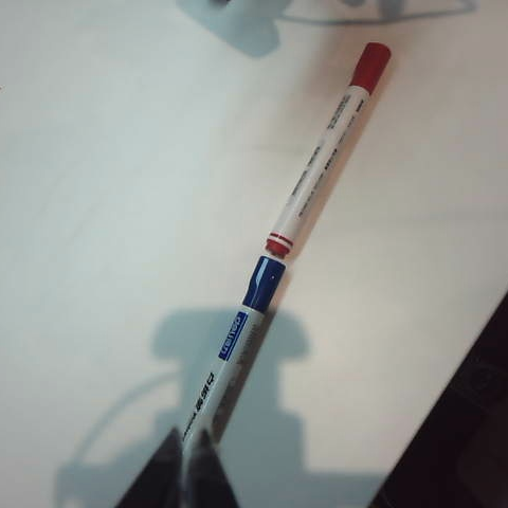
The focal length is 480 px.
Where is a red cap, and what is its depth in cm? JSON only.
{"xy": [376, 55], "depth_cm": 29.3}
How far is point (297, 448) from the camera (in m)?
0.265
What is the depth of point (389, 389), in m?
0.265
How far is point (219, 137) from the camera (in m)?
0.312
